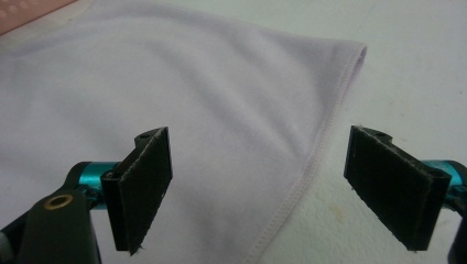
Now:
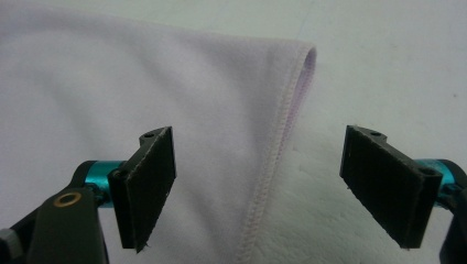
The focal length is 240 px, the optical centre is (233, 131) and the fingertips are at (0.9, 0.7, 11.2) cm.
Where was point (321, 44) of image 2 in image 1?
[370, 44]
